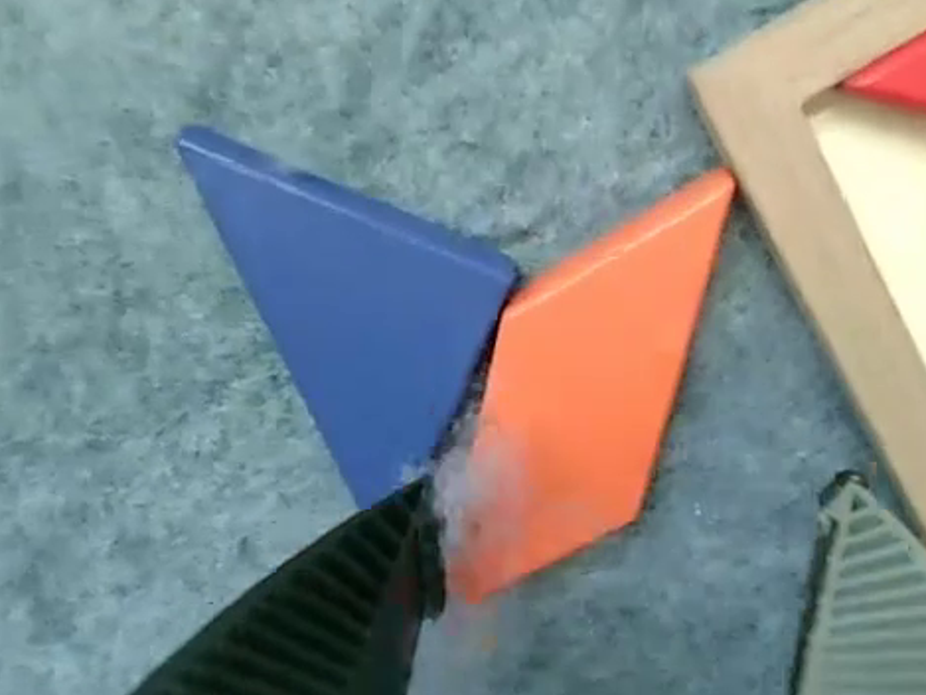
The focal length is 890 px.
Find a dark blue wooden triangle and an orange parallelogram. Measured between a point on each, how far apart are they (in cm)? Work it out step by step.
Dark blue wooden triangle: pixel (382, 303), depth ~ 11.7 cm
Orange parallelogram: pixel (597, 336), depth ~ 11.7 cm
Gap across the image ~ 2.9 cm
Depth gap = 11.7 - 11.7 = 0.0 cm
Distance = sqrt(gap across the image**2 + depth gap**2) = sqrt(2.9**2 + 0.0**2) = 2.9 cm
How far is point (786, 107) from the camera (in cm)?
10.7
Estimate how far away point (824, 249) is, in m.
0.112
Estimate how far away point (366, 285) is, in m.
0.116
